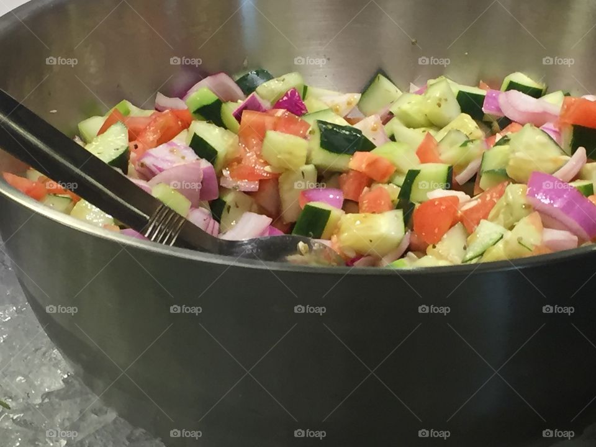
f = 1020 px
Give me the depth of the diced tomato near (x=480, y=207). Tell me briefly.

The estimated depth of the diced tomato near (x=480, y=207) from the camera is 39.4 centimetres.

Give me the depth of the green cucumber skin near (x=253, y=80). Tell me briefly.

The estimated depth of the green cucumber skin near (x=253, y=80) from the camera is 46.4 centimetres.

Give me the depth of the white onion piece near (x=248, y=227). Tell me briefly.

The estimated depth of the white onion piece near (x=248, y=227) from the camera is 39.8 centimetres.

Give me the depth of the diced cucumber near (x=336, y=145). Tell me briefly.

The estimated depth of the diced cucumber near (x=336, y=145) from the camera is 42.1 centimetres.

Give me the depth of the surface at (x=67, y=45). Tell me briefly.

The estimated depth of the surface at (x=67, y=45) from the camera is 42.3 centimetres.

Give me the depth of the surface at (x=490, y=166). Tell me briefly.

The estimated depth of the surface at (x=490, y=166) from the camera is 41.2 centimetres.

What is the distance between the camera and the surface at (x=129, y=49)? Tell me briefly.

Looking through the camera, the surface at (x=129, y=49) is about 44.2 centimetres away.

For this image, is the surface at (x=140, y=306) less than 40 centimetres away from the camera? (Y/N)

Y

